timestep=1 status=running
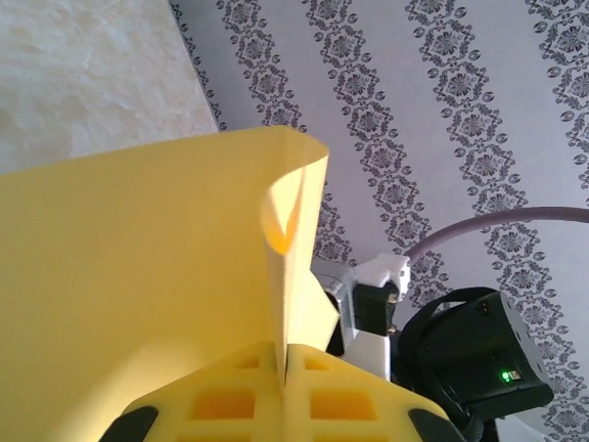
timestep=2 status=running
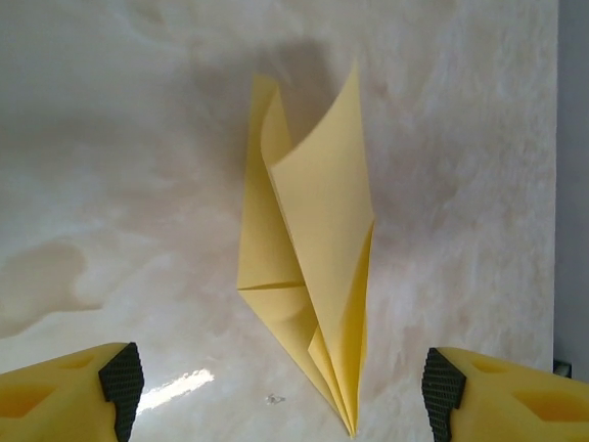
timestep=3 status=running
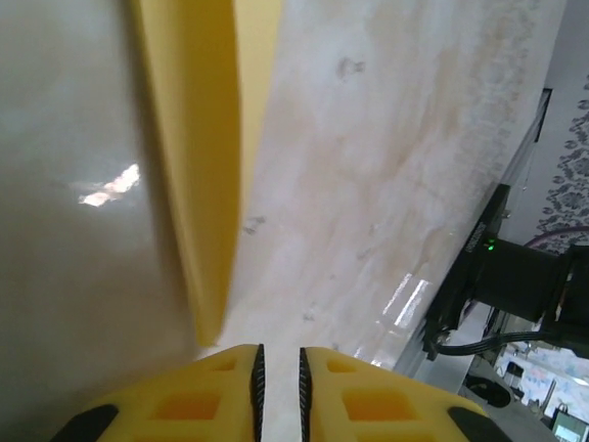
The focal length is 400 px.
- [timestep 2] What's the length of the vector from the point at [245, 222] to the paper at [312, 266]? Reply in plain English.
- Straight line: 4.1 cm.
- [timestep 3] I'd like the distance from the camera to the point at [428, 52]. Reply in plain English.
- Estimated at 15.5 cm.
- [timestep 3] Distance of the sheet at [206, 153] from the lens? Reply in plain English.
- It's about 7.2 cm away.
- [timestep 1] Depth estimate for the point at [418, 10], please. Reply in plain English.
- About 56.0 cm from the camera.
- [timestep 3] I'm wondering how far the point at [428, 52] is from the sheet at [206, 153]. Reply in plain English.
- The distance is about 11.9 cm.
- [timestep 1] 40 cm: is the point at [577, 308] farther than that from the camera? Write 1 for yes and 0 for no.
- 1
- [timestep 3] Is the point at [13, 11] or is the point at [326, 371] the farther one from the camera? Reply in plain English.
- Looks like the point at [326, 371].
